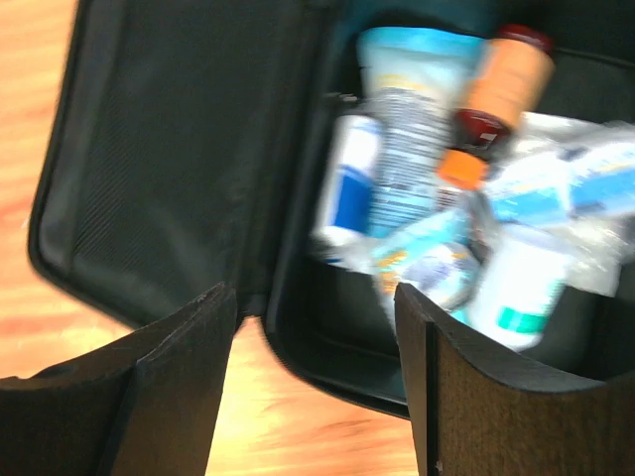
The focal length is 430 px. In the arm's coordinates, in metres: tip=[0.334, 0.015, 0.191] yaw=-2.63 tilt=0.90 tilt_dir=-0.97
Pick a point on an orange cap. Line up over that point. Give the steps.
Orange cap: pixel (462, 169)
Going straight down, the gripper lands at: (348, 271)
Gap right in the image ≈ 0.073 m
Gap up in the image ≈ 0.065 m
Image right, in the arm's axes = (cos(yaw), sin(yaw)) = (cos(-2.63), sin(-2.63)) = (-0.872, -0.490)
Image up, in the arm's axes = (-sin(yaw), cos(yaw)) = (0.490, -0.872)
Move = gap right * image right + gap up * image up = 0.073 * (-0.872, -0.490) + 0.065 * (0.490, -0.872) = (-0.032, -0.092) m
Target = tip + move = (0.334, 0.015) + (-0.032, -0.092) = (0.302, -0.077) m
Length of the move = sqrt((-0.032)^2 + (-0.092)^2) = 0.097 m
Lined up to begin with (within 0.02 m)? 0.097 >= 0.02, so no
